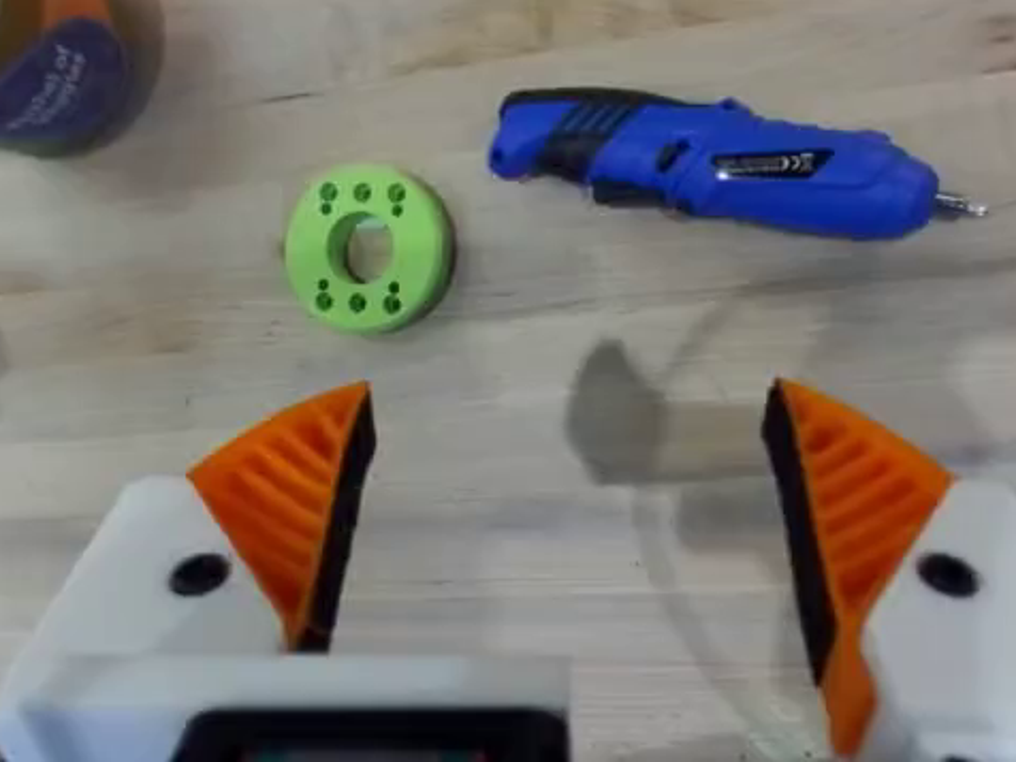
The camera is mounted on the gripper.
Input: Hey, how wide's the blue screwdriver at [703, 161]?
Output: That'd be about 1.9 inches.
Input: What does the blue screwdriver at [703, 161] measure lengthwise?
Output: I make the blue screwdriver at [703, 161] about 7.8 inches.
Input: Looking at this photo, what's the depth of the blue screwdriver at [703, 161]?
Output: Depth: 13.6 inches.
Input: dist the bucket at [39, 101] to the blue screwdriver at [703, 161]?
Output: Estimated: 13.3 inches.
